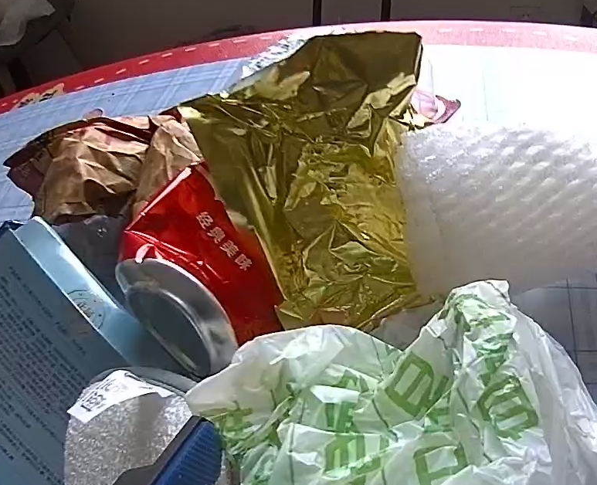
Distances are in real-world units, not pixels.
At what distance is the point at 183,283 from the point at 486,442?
0.116m

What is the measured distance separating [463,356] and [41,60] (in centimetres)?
140.6

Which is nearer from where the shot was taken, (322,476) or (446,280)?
(322,476)

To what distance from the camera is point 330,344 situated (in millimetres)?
125

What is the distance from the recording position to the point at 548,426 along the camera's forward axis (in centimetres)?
9.6

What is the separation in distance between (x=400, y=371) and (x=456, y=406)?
0.064 ft

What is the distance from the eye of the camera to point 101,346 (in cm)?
19.3

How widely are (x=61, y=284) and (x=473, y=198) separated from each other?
0.179 m

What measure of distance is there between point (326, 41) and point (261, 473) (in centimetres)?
16.1

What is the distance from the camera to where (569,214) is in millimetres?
162

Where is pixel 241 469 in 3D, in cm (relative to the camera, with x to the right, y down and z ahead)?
(-1.7, 5.7, 11.2)

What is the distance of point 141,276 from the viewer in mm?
173

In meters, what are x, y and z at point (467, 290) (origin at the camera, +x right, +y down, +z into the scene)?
(0.047, 0.013, 0.127)

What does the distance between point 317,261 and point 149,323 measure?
74mm

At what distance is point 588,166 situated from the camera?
0.513 feet

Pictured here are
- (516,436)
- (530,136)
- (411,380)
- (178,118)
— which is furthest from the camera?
(178,118)

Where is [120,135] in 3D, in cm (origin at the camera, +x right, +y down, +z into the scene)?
(-11.0, -6.5, 27.0)

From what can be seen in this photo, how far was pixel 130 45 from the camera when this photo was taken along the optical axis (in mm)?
1235

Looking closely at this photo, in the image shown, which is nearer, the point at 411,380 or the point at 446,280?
the point at 411,380

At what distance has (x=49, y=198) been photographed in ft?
0.795

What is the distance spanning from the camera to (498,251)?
169mm

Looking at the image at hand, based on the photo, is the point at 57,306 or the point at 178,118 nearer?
the point at 57,306

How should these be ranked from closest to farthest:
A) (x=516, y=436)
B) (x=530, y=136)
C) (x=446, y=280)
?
1. (x=516, y=436)
2. (x=530, y=136)
3. (x=446, y=280)
